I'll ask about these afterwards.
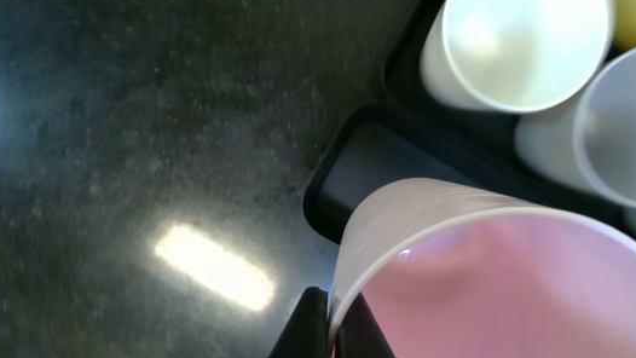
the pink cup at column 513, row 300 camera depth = 0.14 meters.
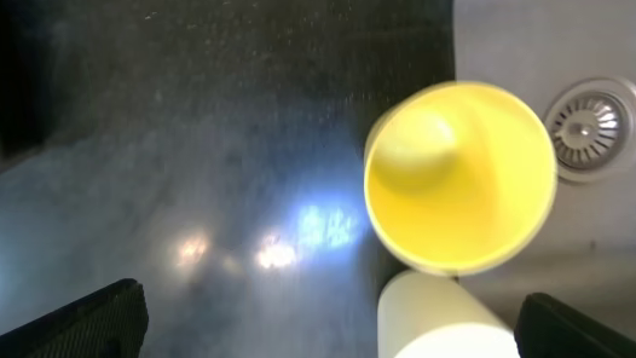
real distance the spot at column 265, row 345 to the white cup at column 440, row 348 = 0.13 meters.
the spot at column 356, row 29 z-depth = 0.22 meters.
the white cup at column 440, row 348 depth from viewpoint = 0.18 meters.
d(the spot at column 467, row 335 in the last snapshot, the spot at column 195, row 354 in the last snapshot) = 0.18 meters.
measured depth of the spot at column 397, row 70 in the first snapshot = 0.26 meters.
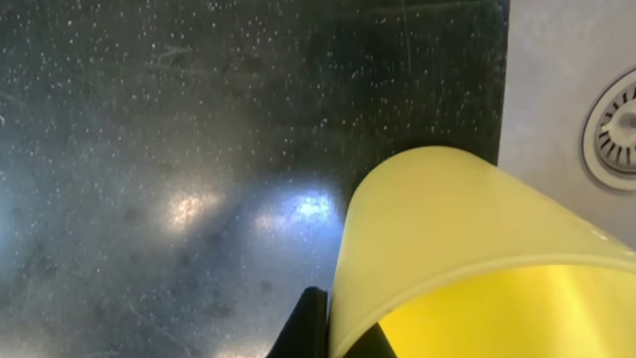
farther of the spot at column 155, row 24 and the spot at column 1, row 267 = The spot at column 1, row 267.
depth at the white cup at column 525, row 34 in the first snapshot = 0.20 meters.
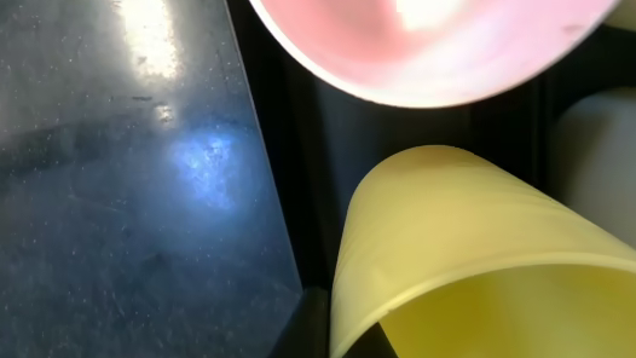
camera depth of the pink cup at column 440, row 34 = 0.14 meters.
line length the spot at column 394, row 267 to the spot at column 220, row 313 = 0.15 meters.
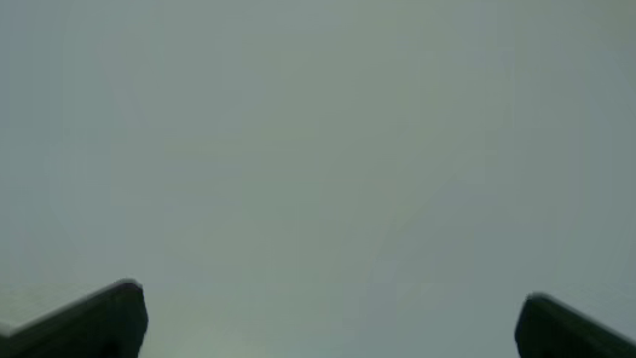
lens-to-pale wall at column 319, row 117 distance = 0.41 meters.
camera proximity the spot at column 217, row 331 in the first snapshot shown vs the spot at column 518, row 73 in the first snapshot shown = The spot at column 518, row 73 in the first snapshot shown.
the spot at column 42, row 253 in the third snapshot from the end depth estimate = 0.14 meters.
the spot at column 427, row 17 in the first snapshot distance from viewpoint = 0.26 meters.
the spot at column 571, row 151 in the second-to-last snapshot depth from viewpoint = 0.13 meters.
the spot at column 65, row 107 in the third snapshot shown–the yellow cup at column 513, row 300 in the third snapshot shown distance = 0.15 meters.
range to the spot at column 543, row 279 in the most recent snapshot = 0.44 meters.
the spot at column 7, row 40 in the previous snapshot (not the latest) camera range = 0.15 meters.
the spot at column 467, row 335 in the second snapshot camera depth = 0.18 meters.
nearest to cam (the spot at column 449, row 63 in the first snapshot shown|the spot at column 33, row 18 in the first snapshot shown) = The spot at column 449, row 63 in the first snapshot shown.
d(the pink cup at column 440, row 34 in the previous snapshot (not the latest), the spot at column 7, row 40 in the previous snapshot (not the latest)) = 0.17 meters.
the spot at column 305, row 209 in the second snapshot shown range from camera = 0.24 meters.
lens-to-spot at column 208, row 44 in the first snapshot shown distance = 0.26 meters.
